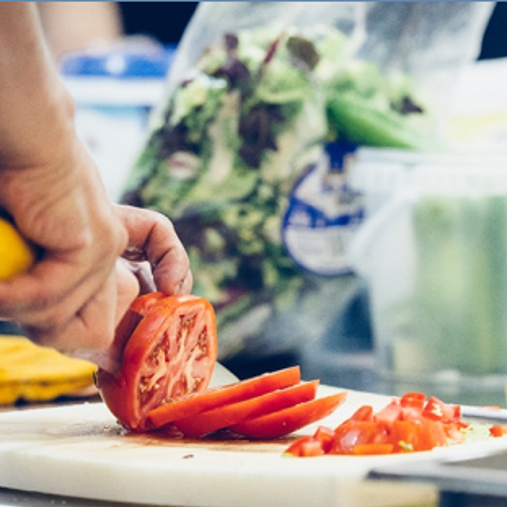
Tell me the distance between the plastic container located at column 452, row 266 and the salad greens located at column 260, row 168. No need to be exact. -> Around 0.2 m.
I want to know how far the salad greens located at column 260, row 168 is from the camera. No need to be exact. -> Around 1.4 m.
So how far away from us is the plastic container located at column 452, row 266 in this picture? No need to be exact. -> Around 1.3 m.
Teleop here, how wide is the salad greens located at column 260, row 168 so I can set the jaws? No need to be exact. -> Around 0.3 m.
